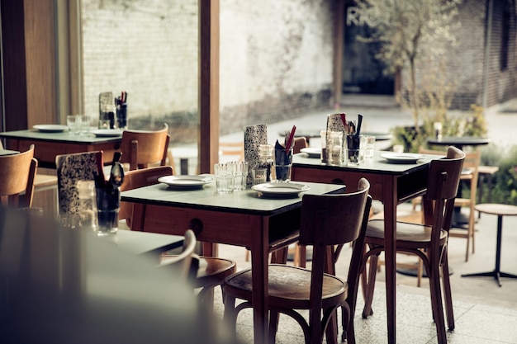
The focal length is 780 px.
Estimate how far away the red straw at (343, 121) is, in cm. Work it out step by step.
Edge pixels: (341, 113), (346, 127)
True span ≈ 7.9 cm
Span in the image = √((346 − 341)² + (127 − 113)²) = 15 px
Depth = focal length × true span ÷ span in the image = 780 × 7.9 ÷ 15 = 410.8 cm
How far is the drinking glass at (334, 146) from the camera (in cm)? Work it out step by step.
Edge pixels: (335, 131), (334, 165)
True span ≈ 16.8 cm
Span in the image = √((335 − 334)² + (165 − 131)²) = 34 px
Depth = focal length × true span ÷ span in the image = 780 × 16.8 ÷ 34 = 385.4 cm
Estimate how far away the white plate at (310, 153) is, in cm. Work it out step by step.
Edge pixels: (300, 152), (321, 152)
True span ≈ 11.3 cm
Span in the image = 321 − 300 = 21 px
Depth = focal length × true span ÷ span in the image = 780 × 11.3 ÷ 21 = 419.7 cm
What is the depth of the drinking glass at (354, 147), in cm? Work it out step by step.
Edge pixels: (353, 134), (353, 164)
True span ≈ 15.2 cm
Span in the image = 164 − 134 = 30 px
Depth = focal length × true span ÷ span in the image = 780 × 15.2 ÷ 30 = 395.2 cm
